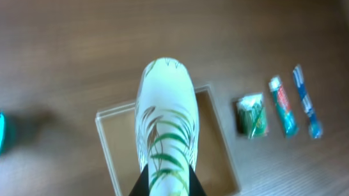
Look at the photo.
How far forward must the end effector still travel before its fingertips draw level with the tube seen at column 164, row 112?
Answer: 3.2 centimetres forward.
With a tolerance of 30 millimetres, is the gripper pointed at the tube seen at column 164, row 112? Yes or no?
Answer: yes
